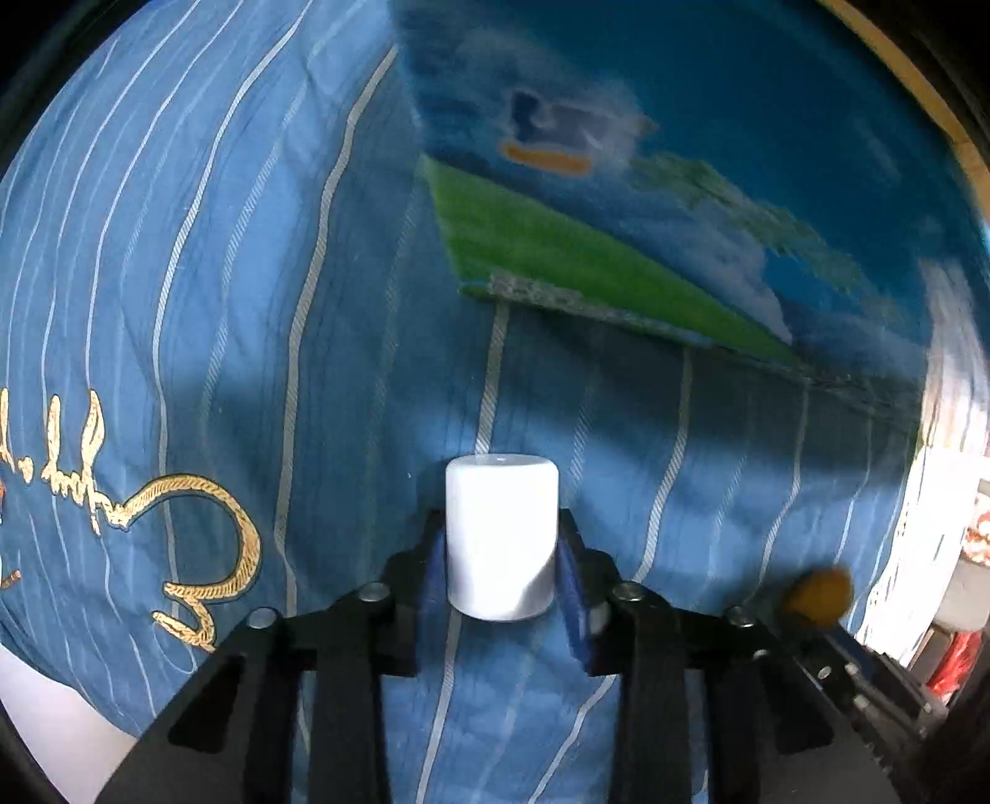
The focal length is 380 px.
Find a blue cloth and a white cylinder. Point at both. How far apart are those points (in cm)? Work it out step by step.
Blue cloth: at (221, 249), depth ≈ 10.8 cm
White cylinder: at (500, 498), depth ≈ 9.8 cm
Difference across the image ≈ 13.7 cm
Depth difference = 10.8 − 9.8 = 1.0 cm
Distance = √(difference across the image² + depth difference²) = √(13.7² + 1.0²) = 13.7 cm
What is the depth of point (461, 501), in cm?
10.1
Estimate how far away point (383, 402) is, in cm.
12.4
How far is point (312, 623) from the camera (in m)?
0.070
